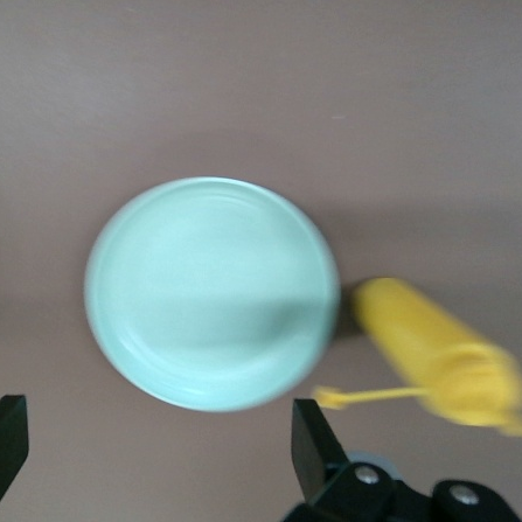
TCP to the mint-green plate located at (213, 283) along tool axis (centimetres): 22.4
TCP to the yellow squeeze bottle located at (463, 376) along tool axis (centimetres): 7.4
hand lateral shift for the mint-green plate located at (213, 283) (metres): right by 0.029
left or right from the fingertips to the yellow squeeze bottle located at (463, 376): right
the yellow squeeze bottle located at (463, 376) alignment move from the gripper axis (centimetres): right by 15.6, then down by 2.1
